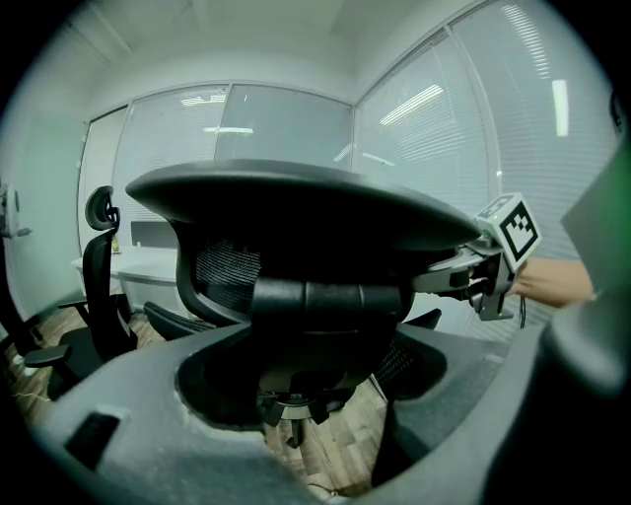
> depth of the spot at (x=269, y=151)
113.3cm
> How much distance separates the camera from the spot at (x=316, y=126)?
117.8cm
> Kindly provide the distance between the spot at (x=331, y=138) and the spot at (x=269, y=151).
61.2cm
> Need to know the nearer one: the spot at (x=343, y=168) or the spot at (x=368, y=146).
the spot at (x=368, y=146)
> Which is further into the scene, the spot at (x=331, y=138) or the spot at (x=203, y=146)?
the spot at (x=331, y=138)
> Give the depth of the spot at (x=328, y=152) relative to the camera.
127.0cm
